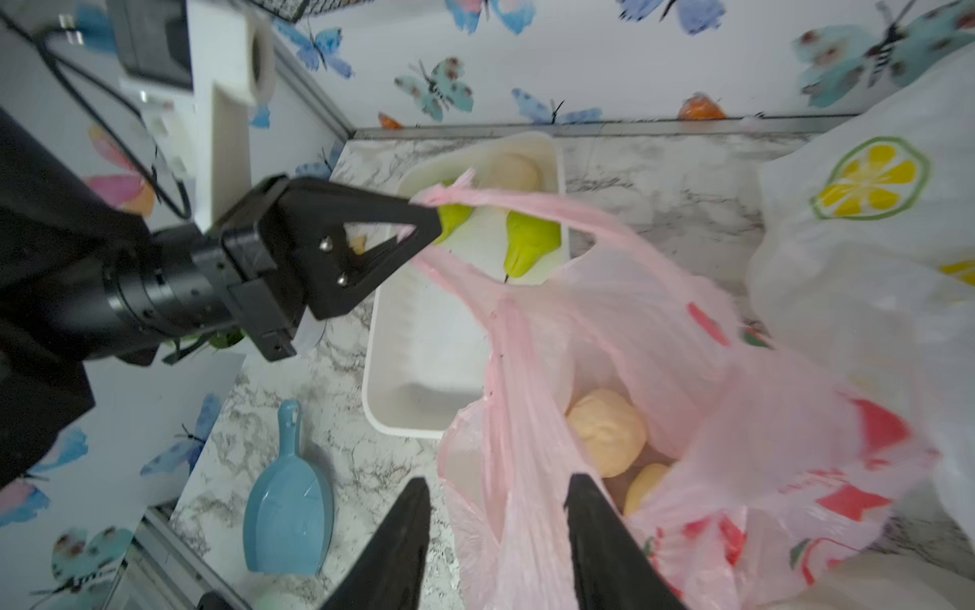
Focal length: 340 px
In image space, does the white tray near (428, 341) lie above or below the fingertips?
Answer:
above
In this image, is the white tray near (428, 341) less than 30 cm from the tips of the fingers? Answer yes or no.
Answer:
no
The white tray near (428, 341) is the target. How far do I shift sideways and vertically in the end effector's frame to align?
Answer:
8.8 cm left / 16.6 cm down
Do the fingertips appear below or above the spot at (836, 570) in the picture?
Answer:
above
